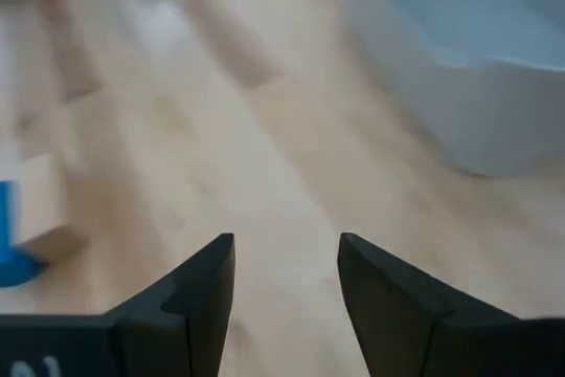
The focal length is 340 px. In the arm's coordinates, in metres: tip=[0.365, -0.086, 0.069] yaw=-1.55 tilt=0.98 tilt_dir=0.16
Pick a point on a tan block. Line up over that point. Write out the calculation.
Tan block: at (49, 239)
Going straight down, the gripper lands at: (306, 311)
Error right in the image: about -0.139 m
Error up in the image: about 0.038 m
Image right, in the arm's axes = (cos(yaw), sin(yaw)) = (cos(-1.55), sin(-1.55)) = (0.021, -1.000)
Image up, in the arm's axes = (-sin(yaw), cos(yaw)) = (1.000, 0.021)
Move = error right * image right + error up * image up = -0.139 * (0.021, -1.000) + 0.038 * (1.000, 0.021) = (0.035, 0.140) m
Target = tip + move = (0.365, -0.086) + (0.035, 0.140) = (0.400, 0.054) m
Length of the move = sqrt(0.035^2 + 0.140^2) = 0.144 m
Lined up before moving (within 0.02 m)? 0.144 >= 0.02, so no
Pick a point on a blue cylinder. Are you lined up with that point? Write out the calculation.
Blue cylinder: at (5, 268)
Going straight down, the gripper lands at: (306, 311)
Error right in the image: about -0.163 m
Error up in the image: about 0.023 m
Image right, in the arm's axes = (cos(yaw), sin(yaw)) = (cos(-1.55), sin(-1.55)) = (0.021, -1.000)
Image up, in the arm's axes = (-sin(yaw), cos(yaw)) = (1.000, 0.021)
Move = error right * image right + error up * image up = -0.163 * (0.021, -1.000) + 0.023 * (1.000, 0.021) = (0.020, 0.163) m
Target = tip + move = (0.365, -0.086) + (0.020, 0.163) = (0.385, 0.077) m
Length of the move = sqrt(0.020^2 + 0.163^2) = 0.164 m
Lined up (within 0.02 m)? 0.164 >= 0.02, so no
